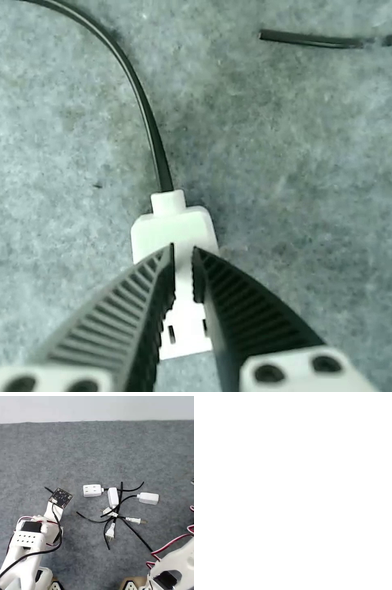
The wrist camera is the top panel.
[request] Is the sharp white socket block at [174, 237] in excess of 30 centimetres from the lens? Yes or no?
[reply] no
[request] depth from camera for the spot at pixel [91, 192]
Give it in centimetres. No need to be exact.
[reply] 13 centimetres
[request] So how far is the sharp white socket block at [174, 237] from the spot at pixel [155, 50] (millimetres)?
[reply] 61 millimetres
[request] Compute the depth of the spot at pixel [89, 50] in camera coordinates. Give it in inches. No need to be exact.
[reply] 5 inches
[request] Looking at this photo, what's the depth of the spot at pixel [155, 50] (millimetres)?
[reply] 122 millimetres
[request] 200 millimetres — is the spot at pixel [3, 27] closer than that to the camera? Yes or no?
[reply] yes
